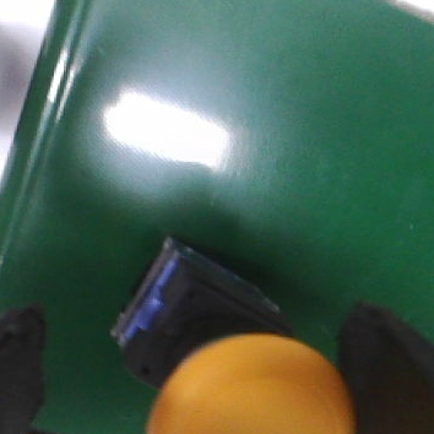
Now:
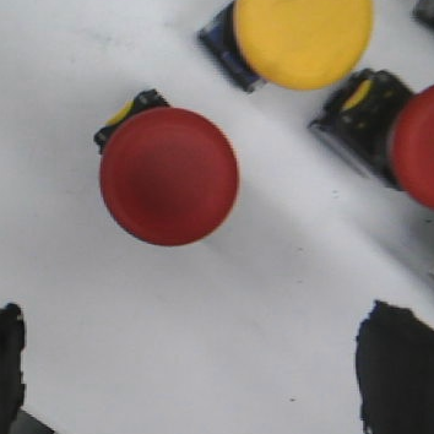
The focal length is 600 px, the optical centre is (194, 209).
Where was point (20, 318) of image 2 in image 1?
on the gripper
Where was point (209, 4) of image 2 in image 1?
out of view
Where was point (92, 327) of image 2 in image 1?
out of view
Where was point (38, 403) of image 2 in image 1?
out of view
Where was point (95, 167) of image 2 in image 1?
out of view
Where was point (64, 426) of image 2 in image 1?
out of view
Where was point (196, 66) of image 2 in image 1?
out of view
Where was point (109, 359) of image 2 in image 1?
out of view
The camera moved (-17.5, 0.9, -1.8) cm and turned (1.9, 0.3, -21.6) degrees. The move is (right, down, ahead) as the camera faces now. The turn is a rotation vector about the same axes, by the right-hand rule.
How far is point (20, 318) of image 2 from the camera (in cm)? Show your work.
Match in image 1: it moves with the camera, so can't triangulate
Depth by eye ≈ 11.4 cm
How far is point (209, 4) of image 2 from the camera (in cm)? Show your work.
Match in image 1: out of view, so can't triangulate
Depth by eye ≈ 22.7 cm
